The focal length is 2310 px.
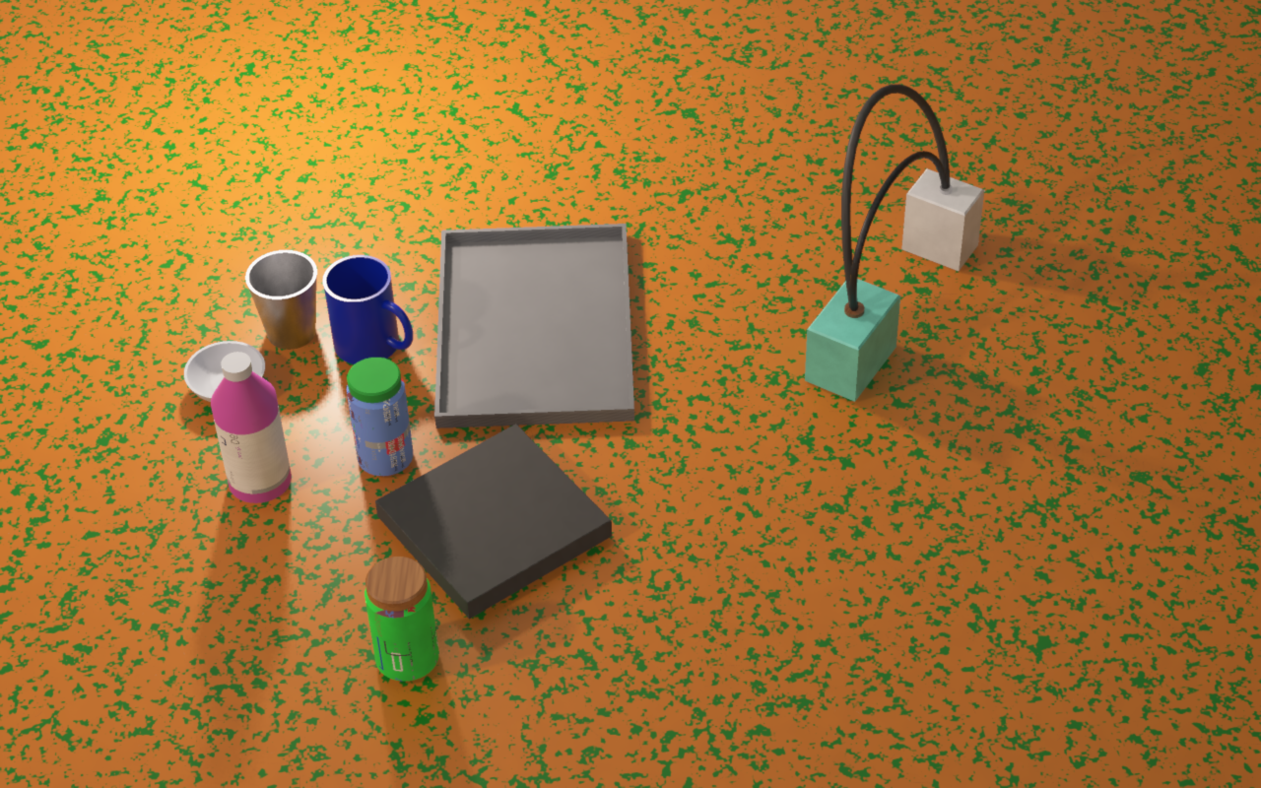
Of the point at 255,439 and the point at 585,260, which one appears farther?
the point at 585,260

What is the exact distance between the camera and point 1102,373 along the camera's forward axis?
2559 millimetres

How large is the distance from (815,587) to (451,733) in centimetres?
40.3

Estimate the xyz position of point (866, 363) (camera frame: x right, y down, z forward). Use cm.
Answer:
(25.8, -3.3, 251.9)

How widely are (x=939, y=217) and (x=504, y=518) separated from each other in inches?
24.98

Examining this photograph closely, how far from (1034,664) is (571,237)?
0.788m

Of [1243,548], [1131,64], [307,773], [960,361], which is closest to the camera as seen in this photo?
[307,773]

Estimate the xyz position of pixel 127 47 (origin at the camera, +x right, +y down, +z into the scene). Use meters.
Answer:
(-0.656, -0.451, 3.005)

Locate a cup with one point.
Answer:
(285, 296)

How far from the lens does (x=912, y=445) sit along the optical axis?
249.0 centimetres

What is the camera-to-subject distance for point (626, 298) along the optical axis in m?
2.630

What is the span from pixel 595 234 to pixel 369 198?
0.286m

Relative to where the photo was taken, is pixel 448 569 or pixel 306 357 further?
pixel 306 357

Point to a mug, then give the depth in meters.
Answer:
(364, 309), 2.531 meters

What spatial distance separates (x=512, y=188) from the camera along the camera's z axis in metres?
2.796

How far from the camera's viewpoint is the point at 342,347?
2.582 metres

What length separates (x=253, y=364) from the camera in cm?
257.6

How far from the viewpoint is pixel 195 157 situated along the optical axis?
2850mm

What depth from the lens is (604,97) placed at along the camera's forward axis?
291.4cm
